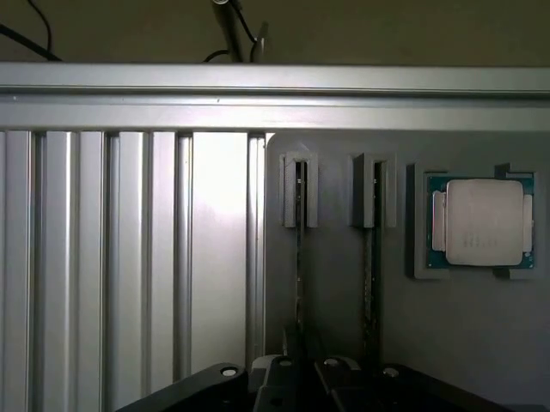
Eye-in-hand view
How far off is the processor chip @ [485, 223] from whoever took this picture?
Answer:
16.3 centimetres
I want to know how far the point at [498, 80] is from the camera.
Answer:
18.5 centimetres
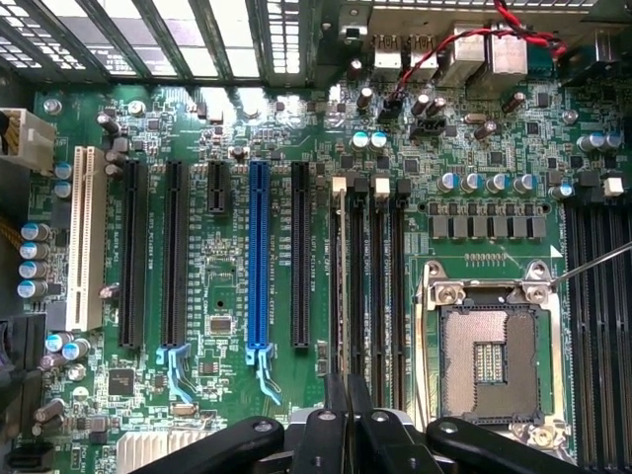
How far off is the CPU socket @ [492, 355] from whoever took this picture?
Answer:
19.6 centimetres
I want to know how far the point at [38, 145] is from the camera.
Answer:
18.0 centimetres
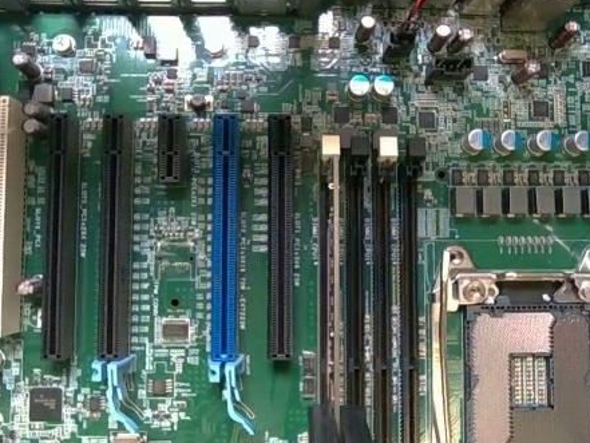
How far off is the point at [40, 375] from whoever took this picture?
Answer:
19.6 centimetres
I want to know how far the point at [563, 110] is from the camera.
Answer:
20.9 centimetres
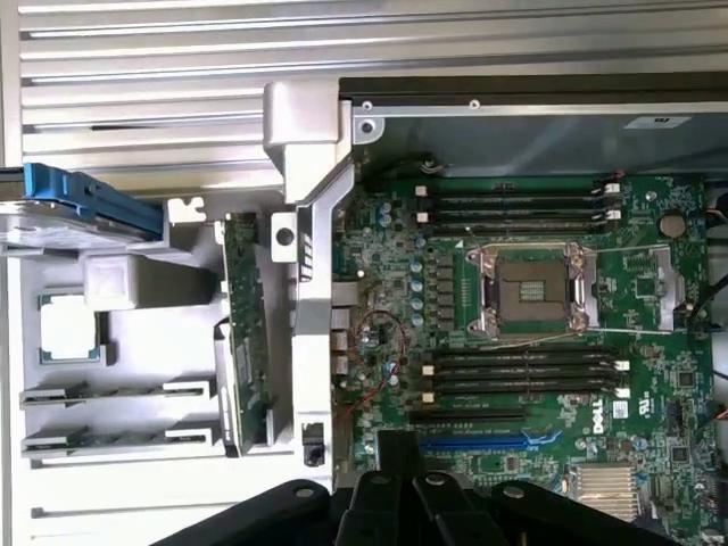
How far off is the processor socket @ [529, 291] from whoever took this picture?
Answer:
35.3 centimetres
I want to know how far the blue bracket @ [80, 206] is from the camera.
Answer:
23.8 centimetres
